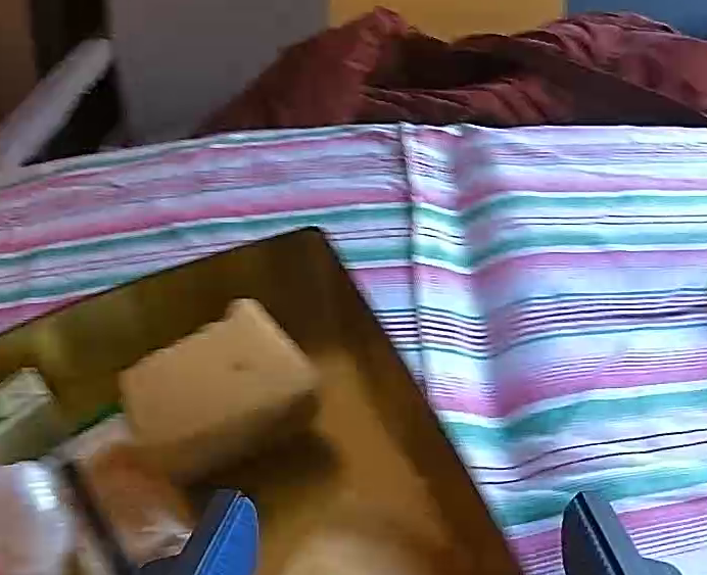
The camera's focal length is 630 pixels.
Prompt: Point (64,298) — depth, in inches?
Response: about 15.8 in

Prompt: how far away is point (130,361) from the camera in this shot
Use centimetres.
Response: about 34.1 cm

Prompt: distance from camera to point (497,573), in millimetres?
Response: about 197 mm

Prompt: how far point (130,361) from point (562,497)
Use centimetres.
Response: about 24.1 cm

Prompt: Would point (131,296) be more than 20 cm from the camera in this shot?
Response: yes

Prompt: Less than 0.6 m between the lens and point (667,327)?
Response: yes

